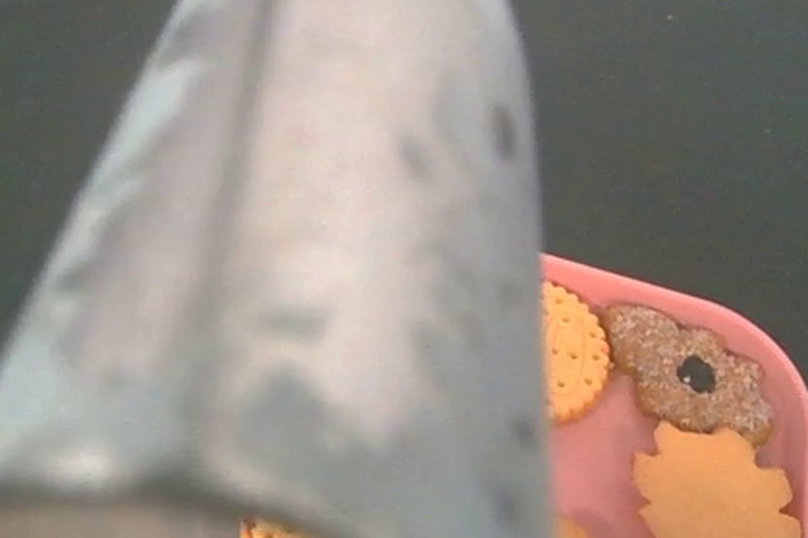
- Could you tell me the width of the orange cookie seen at (x=579, y=355), in centimeters?
- Approx. 1.9 cm.
- From this vantage point, how far off is the orange cookie seen at (x=579, y=355), in centimeters?
- Approx. 25.3 cm.
- how far away is the dark brown cookie seen at (x=699, y=390) from the orange cookie seen at (x=579, y=355)
In centimeters, please.
- Approx. 3.5 cm.
